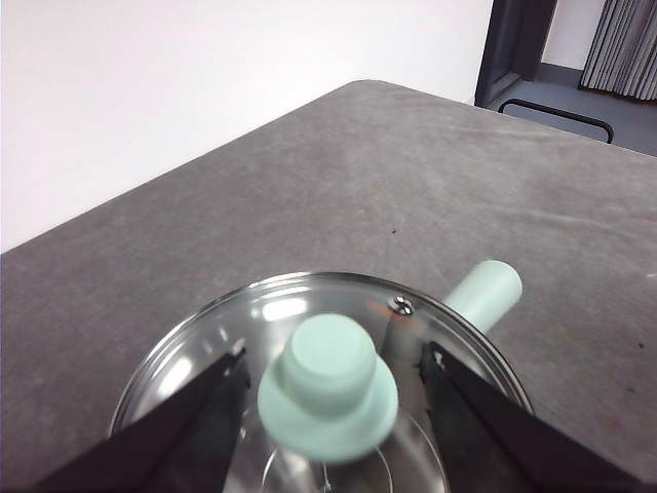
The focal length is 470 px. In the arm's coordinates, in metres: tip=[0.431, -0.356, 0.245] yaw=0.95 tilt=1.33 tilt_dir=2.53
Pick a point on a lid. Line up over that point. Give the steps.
Lid: at (326, 385)
Going straight down, the gripper lands at: (344, 459)
Error right in the image ~ -0.005 m
Error up in the image ~ 0.014 m
Image right, in the arm's axes = (cos(yaw), sin(yaw)) = (cos(0.95), sin(0.95)) = (0.582, 0.813)
Image up, in the arm's axes = (-sin(yaw), cos(yaw)) = (-0.813, 0.582)
Move = error right * image right + error up * image up = -0.005 * (0.582, 0.813) + 0.014 * (-0.813, 0.582) = (-0.014, 0.004) m
New position = tip + move = (0.431, -0.356) + (-0.014, 0.004) = (0.417, -0.352) m
Length of the move = sqrt((-0.014)**2 + 0.004**2) = 0.015 m
Lined up already (within 0.02 m)? 0.015 < 0.02, so yes
